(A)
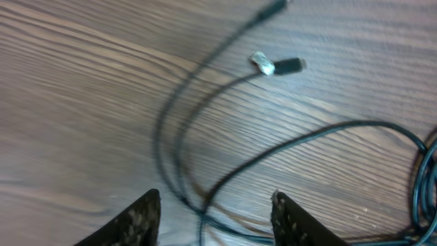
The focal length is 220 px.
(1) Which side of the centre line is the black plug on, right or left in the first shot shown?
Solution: right
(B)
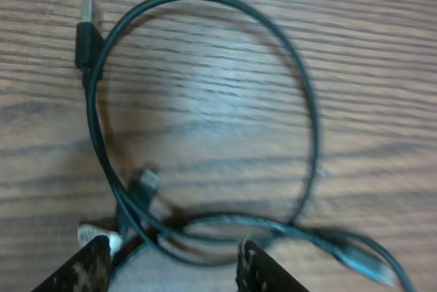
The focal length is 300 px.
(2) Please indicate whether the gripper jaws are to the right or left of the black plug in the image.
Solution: right
